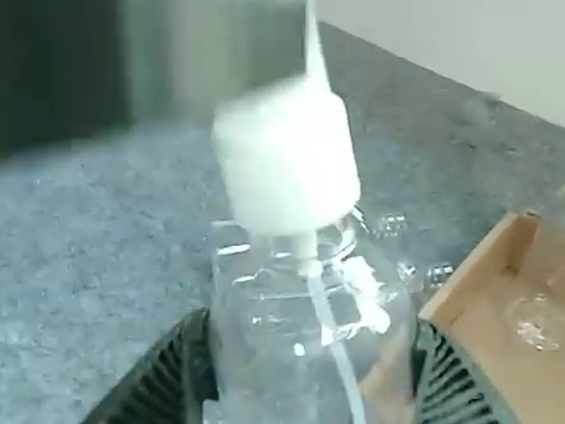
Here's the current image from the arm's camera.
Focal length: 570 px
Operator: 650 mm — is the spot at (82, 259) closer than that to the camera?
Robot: Yes.
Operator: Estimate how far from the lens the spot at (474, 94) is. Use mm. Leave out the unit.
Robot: 476
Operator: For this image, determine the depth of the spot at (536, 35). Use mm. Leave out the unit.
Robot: 428
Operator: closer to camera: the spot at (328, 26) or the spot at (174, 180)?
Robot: spot at (174, 180)
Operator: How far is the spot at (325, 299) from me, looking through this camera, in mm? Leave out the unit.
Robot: 100
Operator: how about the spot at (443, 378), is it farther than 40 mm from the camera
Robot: Yes.
